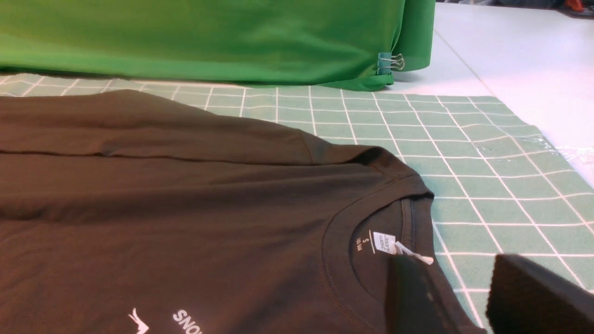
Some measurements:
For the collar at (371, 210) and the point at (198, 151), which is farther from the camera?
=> the point at (198, 151)
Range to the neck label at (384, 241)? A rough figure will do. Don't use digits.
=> fourteen inches
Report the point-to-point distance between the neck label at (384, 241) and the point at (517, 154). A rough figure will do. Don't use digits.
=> ten inches
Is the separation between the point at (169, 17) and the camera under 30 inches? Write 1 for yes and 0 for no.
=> 1
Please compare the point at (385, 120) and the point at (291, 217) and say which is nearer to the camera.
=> the point at (291, 217)
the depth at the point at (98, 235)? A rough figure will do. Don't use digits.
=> fourteen inches
